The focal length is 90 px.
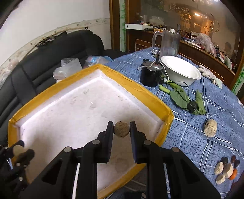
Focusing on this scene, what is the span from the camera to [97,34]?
1.031 m

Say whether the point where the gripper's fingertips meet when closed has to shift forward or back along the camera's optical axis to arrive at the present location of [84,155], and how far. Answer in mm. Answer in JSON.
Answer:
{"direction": "back", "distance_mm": 70}

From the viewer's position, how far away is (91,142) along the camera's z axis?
0.076 m

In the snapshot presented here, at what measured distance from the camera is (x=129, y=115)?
0.184 meters

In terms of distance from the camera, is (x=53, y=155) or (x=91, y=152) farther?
(x=53, y=155)

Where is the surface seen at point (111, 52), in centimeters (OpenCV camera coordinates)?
(-10.5, -55.9, 98.2)

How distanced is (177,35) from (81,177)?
43.9 centimetres

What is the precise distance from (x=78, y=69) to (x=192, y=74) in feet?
1.930

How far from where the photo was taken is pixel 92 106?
19.6 centimetres

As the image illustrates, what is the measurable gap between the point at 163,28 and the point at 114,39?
0.656 meters

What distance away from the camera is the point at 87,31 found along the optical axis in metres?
0.763

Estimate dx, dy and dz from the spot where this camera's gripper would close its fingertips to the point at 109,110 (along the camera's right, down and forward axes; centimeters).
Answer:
(-2.3, -1.7, 6.1)

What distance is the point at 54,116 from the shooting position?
17.2cm

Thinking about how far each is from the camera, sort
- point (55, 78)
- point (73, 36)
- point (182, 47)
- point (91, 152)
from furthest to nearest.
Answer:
point (73, 36)
point (182, 47)
point (55, 78)
point (91, 152)

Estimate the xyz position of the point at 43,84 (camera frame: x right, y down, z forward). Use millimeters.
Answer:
(-672, -142, 598)

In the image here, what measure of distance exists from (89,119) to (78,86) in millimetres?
105

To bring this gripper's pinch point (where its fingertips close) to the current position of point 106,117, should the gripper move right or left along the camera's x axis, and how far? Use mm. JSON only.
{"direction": "left", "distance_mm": 30}

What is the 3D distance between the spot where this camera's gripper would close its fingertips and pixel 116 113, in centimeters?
5.9

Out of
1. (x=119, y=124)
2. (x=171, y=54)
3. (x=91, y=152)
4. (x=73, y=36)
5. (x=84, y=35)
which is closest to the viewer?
(x=91, y=152)

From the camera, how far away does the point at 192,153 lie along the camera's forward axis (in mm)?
122

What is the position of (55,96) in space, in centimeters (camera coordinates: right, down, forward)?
(-16.3, -1.1, 19.4)

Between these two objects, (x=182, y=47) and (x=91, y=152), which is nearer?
(x=91, y=152)

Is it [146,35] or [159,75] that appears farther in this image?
[146,35]

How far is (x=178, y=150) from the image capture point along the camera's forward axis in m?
0.062

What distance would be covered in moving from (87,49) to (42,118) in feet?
3.016

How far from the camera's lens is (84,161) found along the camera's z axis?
0.054 meters

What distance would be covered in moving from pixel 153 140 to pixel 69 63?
2.021ft
